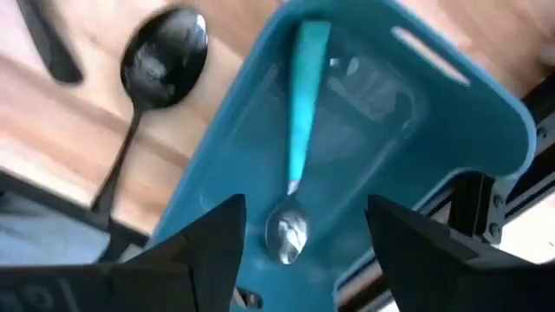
### Can you estimate how far the spot at pixel (399, 237) is from the spot at pixel (81, 249)?
(A) 187 mm
(B) 306 mm
(C) 114 mm
(D) 70 mm
B

### Can you estimate how far the spot at pixel (288, 255) is from the spot at pixel (513, 126)?
(A) 656 mm
(B) 179 mm
(C) 93 mm
(D) 342 mm
B

### Can you estimate how far the spot at pixel (434, 142) is from the spot at pixel (506, 237)?
(A) 171 mm
(B) 53 mm
(C) 307 mm
(D) 95 mm
A

### Okay, the spot at pixel (434, 142) versus the spot at pixel (506, 237): which one's closer to the camera?
(A) the spot at pixel (434, 142)
(B) the spot at pixel (506, 237)
A

### Which is more close to camera, the spot at pixel (288, 255) or the spot at pixel (399, 237)?
(A) the spot at pixel (288, 255)
(B) the spot at pixel (399, 237)
B

### What's the depth of the spot at pixel (513, 126) in this frame?
(A) 68 mm
(B) 235 mm
(C) 126 mm
C

### If I'm looking through this camera, how far away is the spot at pixel (81, 249)?
(A) 271 mm
(B) 538 mm
A

